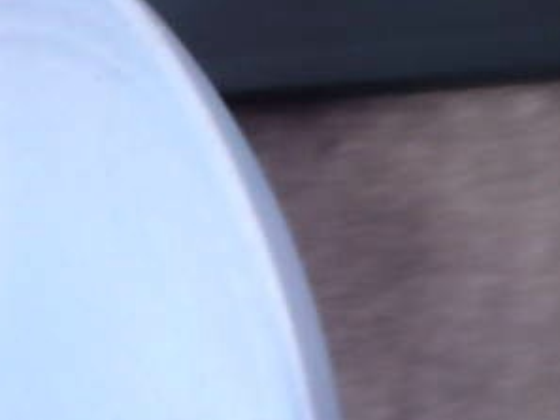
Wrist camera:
Work out how far the spot at pixel [415, 260] is from the camera's viewpoint.
(A) 11.8cm (B) 22.8cm (C) 6.1cm
=> B
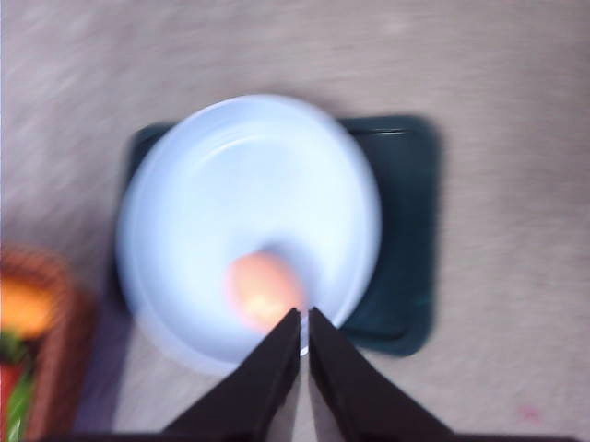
Work out how far the blue plate at [212, 212] is from the camera's viewpoint.
(A) 33.5cm (B) 70.6cm (C) 15.9cm (D) 148.8cm
=> A
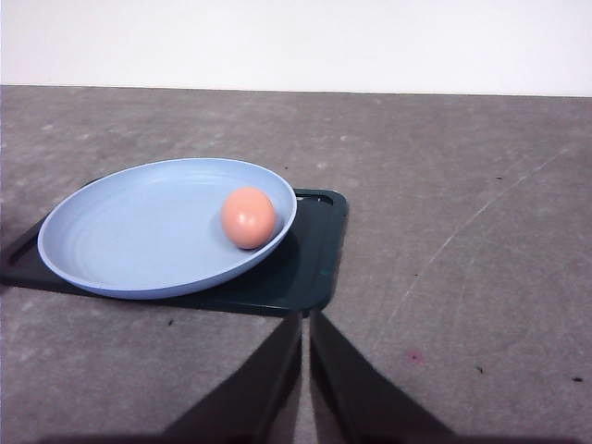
Work out how far the blue plate at [139, 231] is from the camera's viewpoint.
(A) 9.3cm (B) 18.4cm (C) 36.4cm
=> C
